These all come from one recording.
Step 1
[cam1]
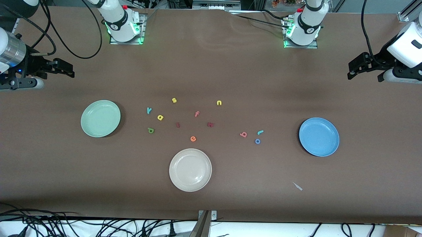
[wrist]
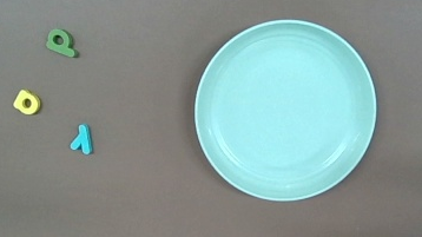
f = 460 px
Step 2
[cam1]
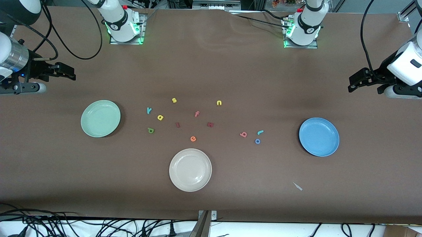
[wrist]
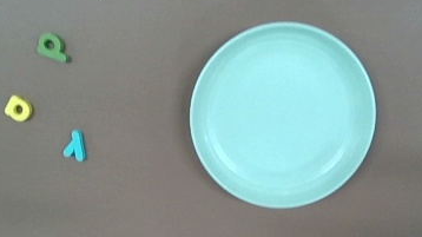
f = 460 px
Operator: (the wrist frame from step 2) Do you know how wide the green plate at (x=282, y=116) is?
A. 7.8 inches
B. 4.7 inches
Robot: A
